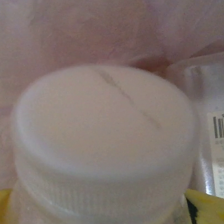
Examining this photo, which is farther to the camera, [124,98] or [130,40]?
[130,40]

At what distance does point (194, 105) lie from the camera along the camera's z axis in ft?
0.370

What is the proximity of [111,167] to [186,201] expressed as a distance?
37mm

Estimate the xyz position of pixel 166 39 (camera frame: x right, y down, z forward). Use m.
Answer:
(0.027, -0.036, 0.112)

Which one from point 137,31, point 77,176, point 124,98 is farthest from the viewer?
point 137,31

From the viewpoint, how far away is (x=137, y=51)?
0.116 m

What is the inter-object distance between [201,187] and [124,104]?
72 mm

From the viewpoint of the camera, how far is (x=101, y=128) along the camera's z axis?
0.071 m

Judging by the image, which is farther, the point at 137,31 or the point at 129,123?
the point at 137,31

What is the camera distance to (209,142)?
0.112 metres

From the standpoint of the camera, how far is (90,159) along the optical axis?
0.063 metres

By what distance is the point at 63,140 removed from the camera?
0.066 m

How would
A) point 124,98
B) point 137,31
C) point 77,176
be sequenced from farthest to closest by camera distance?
point 137,31 → point 124,98 → point 77,176

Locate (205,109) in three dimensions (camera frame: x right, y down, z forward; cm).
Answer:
(4.6, -0.1, 11.1)

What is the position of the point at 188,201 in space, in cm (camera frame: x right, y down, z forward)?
(2.7, 3.2, 8.0)

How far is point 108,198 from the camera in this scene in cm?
6.2

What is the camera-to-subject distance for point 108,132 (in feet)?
0.230

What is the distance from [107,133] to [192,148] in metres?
0.061

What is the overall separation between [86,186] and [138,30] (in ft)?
0.258

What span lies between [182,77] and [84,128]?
0.223 ft

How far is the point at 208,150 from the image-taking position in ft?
0.372

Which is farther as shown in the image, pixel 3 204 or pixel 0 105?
pixel 0 105
